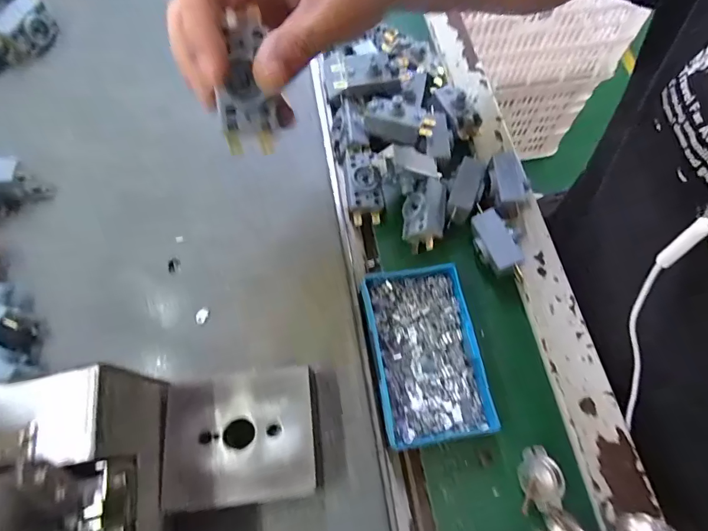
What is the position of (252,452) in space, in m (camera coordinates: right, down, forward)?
(-0.054, 0.101, 0.225)

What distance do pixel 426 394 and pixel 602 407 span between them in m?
0.121

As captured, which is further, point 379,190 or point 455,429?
point 379,190

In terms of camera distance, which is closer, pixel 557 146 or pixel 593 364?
pixel 593 364

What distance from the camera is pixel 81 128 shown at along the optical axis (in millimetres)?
356

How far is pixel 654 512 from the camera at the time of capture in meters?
0.251

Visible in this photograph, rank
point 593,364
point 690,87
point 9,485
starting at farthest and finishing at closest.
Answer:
point 593,364
point 690,87
point 9,485

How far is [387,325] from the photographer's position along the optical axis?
0.974 ft

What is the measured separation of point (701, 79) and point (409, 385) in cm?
24.0

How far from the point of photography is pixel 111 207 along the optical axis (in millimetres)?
322

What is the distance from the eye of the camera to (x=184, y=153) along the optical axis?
346mm

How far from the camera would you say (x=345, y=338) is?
0.909 feet

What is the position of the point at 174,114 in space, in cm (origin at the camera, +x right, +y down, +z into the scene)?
(-15.5, -13.1, 36.5)

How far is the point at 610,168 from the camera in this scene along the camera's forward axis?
301mm

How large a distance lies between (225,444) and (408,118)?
26.9 cm

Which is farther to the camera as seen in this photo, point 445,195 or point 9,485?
point 445,195

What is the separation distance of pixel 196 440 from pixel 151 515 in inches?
1.52

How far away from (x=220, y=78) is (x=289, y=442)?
18.3 centimetres

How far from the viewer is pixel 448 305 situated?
300mm

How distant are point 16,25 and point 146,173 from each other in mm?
182

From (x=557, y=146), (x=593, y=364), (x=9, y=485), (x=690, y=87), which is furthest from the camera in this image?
(x=557, y=146)

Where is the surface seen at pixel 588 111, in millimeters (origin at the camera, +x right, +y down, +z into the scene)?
(593, -389, 1022)

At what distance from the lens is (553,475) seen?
0.823 ft
